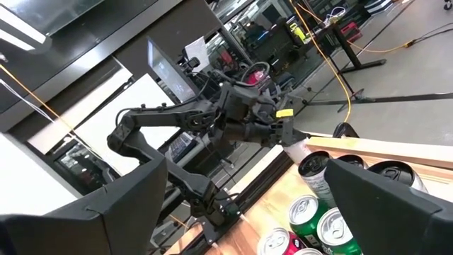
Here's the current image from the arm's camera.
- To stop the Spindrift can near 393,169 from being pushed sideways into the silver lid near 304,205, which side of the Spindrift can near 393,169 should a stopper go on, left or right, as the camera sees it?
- Left.
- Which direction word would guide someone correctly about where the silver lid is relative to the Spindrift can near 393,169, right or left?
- Left.
